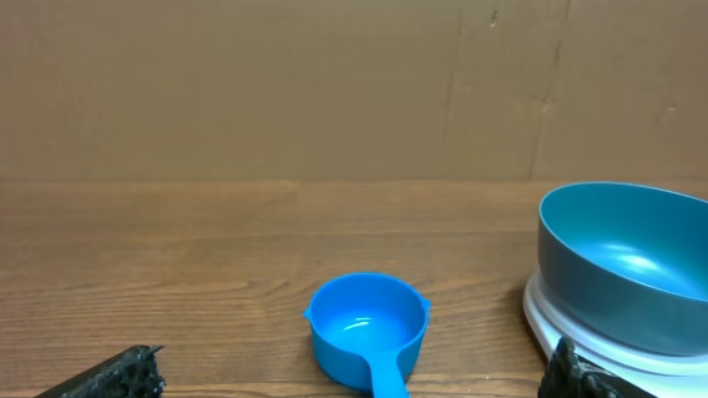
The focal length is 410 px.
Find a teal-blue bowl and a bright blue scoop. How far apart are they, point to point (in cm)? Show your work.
Teal-blue bowl: at (648, 250), depth ≈ 35.9 cm
Bright blue scoop: at (365, 313), depth ≈ 34.0 cm
Gap in the image plane ≈ 25.9 cm
Depth gap = 35.9 - 34.0 = 1.9 cm
Total distance = sqrt(gap in the image plane^2 + depth gap^2) = sqrt(25.9^2 + 1.9^2) = 26.0 cm
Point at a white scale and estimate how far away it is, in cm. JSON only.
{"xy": [703, 382], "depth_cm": 27.3}
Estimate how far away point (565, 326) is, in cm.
30.2
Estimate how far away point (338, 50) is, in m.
0.526
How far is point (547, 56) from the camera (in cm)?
54.8
